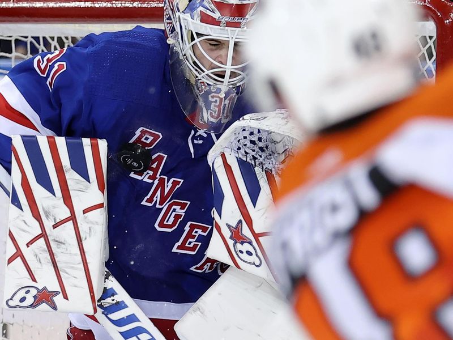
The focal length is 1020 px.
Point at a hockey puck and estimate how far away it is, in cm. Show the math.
Location: (134, 157)
Endpoints: (118, 152), (150, 162)
Size in the image = sqrt((150 - 118)**2 + (162 - 152)**2) = 34 px
True size ~ 7.2 cm
Depth = focal length * true size / size in the image = 1020 * 7.2 / 34 = 216.0 cm
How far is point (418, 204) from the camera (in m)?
1.20
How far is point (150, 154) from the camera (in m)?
2.22
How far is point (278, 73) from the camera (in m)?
1.26
